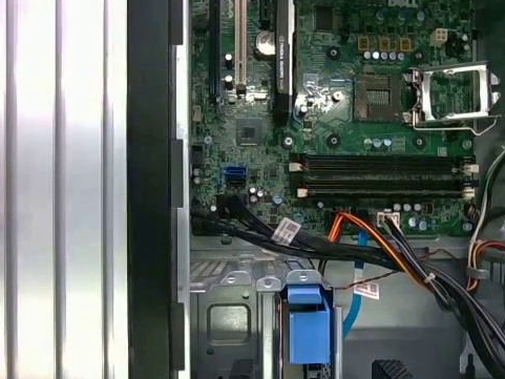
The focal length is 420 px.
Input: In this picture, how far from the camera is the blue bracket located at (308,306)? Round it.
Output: ~8 inches
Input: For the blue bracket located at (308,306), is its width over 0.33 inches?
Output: yes
